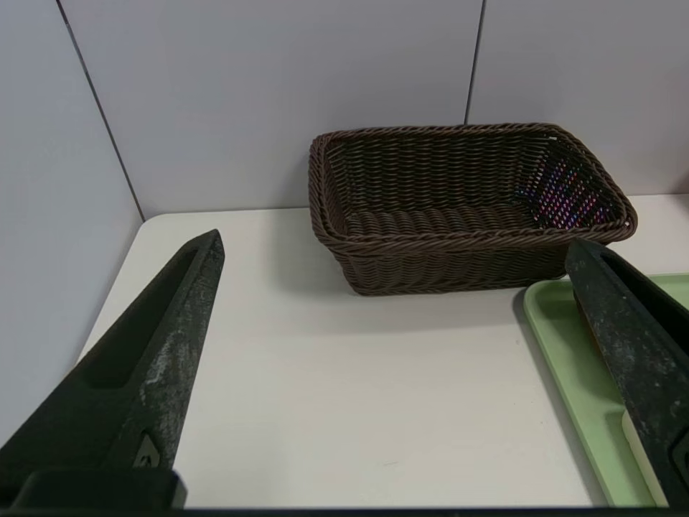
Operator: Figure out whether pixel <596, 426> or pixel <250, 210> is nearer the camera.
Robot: pixel <596, 426>
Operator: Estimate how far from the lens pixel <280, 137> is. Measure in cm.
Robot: 54.1
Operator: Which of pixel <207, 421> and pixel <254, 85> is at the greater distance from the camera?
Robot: pixel <254, 85>
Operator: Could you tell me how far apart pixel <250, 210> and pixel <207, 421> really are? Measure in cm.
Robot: 29.7
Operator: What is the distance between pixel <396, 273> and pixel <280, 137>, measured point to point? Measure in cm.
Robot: 22.1
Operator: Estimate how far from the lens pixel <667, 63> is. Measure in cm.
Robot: 49.4
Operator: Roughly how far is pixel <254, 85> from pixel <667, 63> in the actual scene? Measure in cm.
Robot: 45.3
